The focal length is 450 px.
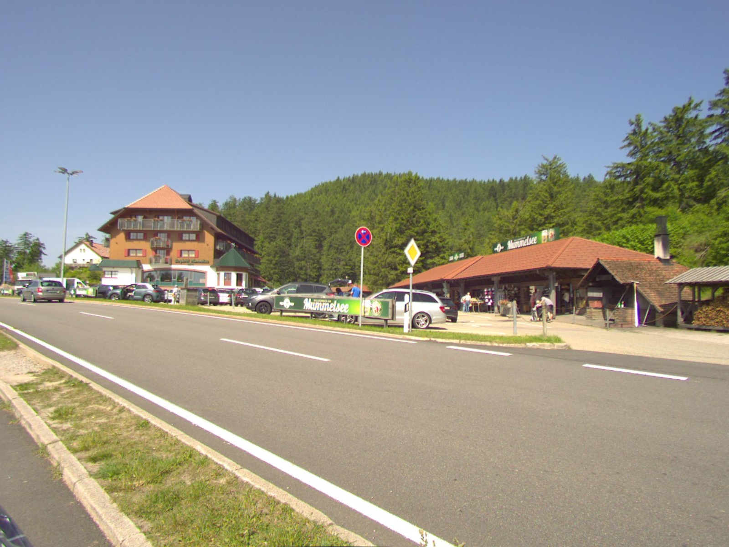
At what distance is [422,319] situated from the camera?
669 inches

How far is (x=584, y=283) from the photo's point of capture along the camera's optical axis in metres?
28.3

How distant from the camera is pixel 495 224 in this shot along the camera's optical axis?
7682 cm

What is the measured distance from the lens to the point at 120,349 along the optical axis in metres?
9.38

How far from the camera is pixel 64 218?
3703cm

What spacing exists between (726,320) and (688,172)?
4297cm

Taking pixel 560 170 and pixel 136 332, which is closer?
pixel 136 332

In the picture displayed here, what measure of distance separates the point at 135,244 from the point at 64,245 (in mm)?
42469

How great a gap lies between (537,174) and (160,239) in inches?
2426

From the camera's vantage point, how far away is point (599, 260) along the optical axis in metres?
27.0

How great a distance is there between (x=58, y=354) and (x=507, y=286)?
35108 millimetres

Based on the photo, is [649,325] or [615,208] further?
[615,208]

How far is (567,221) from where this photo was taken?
6774cm

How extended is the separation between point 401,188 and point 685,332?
2122 inches

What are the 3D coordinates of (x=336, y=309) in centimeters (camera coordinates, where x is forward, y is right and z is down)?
(1528, -95, 117)

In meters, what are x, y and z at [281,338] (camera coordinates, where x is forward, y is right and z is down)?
(11.66, -2.16, 1.63)

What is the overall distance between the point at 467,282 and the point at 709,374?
35.5 metres

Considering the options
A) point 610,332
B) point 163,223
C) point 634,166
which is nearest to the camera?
point 610,332

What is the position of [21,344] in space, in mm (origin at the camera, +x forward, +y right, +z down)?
(9682, -7623, 1535)

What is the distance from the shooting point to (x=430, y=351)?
10.0m

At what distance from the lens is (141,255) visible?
76.7 m

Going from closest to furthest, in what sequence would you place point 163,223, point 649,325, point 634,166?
point 649,325, point 634,166, point 163,223

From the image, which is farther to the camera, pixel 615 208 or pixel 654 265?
pixel 615 208
